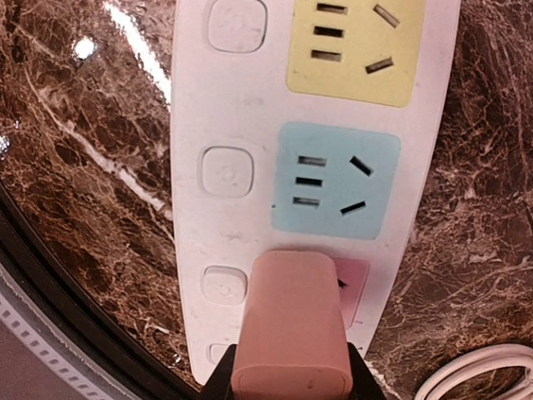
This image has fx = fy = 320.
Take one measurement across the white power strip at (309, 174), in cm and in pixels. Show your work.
Real size ~ 7.6 cm
Edges: (172, 174), (426, 174)
Size in the image = 426 - 172 = 254 px
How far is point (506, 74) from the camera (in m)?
0.103
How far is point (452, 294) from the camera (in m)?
0.147
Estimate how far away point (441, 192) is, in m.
0.124
